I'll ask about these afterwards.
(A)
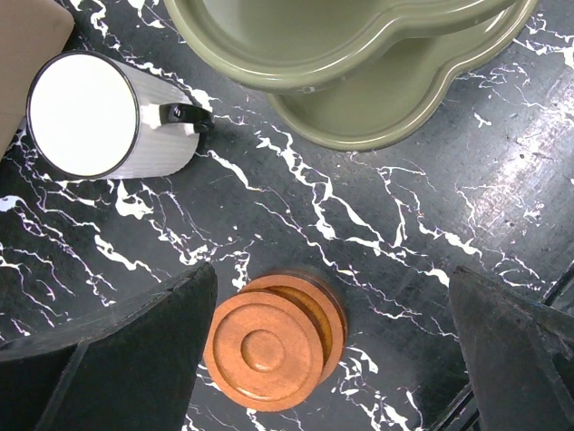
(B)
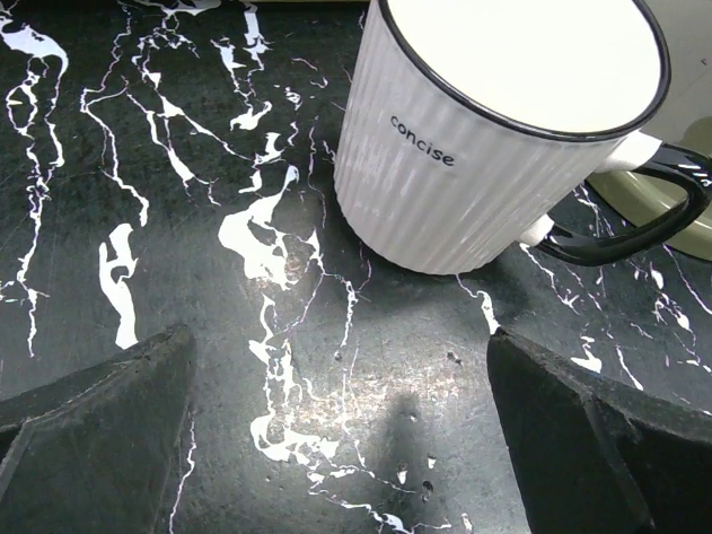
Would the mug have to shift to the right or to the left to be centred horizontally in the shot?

Left.

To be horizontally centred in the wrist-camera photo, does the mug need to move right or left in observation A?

Right.

